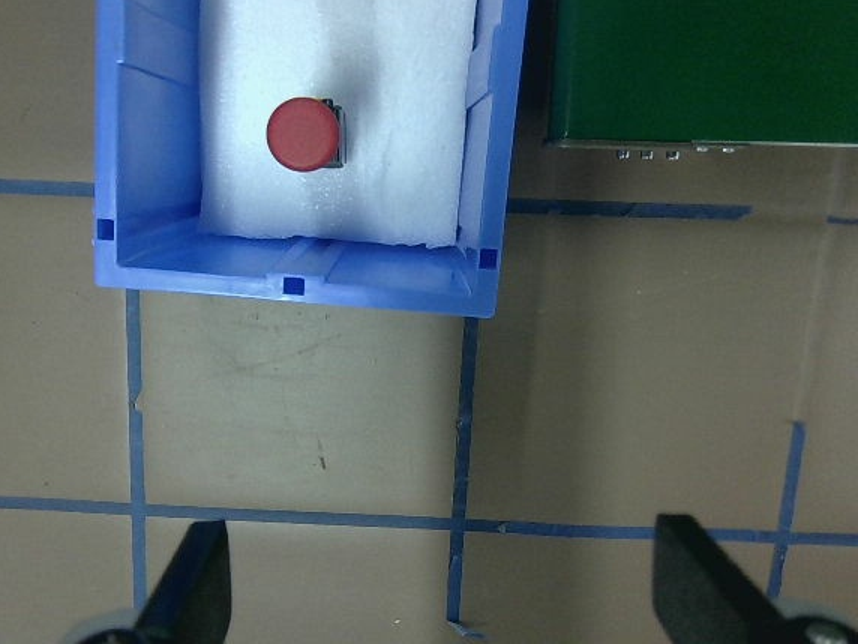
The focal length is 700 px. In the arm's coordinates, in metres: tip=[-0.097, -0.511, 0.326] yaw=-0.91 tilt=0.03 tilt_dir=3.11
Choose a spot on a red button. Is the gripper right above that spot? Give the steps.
Red button: at (303, 125)
Going straight down, the gripper lands at: (411, 304)
Gap right in the image ~ -0.056 m
Gap up in the image ~ 0.113 m
Image right, in the arm's axes = (cos(yaw), sin(yaw)) = (cos(-0.91), sin(-0.91)) = (0.614, -0.790)
Image up, in the arm's axes = (-sin(yaw), cos(yaw)) = (0.790, 0.614)
Move = gap right * image right + gap up * image up = -0.056 * (0.614, -0.790) + 0.113 * (0.790, 0.614) = (0.055, 0.114) m
New position = tip + move = (-0.097, -0.511) + (0.055, 0.114) = (-0.042, -0.397) m
Length of the move = sqrt(0.055**2 + 0.114**2) = 0.127 m
Lined up (within 0.02 m)? 0.127 >= 0.02, so no
